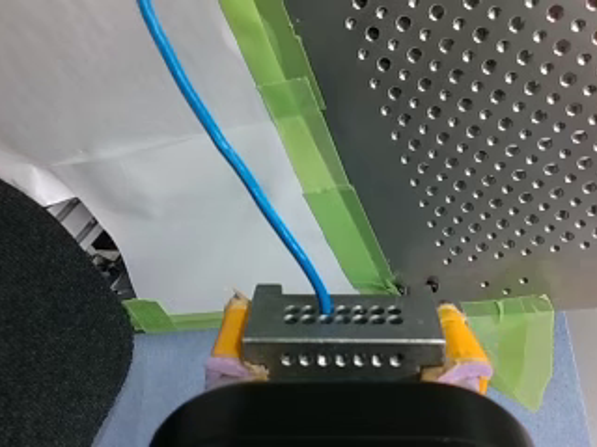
Query: What is the distance between the camera and the spot at pixel column 21, row 25?
Result: 43.8 cm
Query: How far does the spot at pixel column 135, row 190 lie from the point of view of this shot?
Result: 53.3 cm
Query: What's the distance from my viewpoint to the spot at pixel column 556, row 62?
Result: 31.5 cm
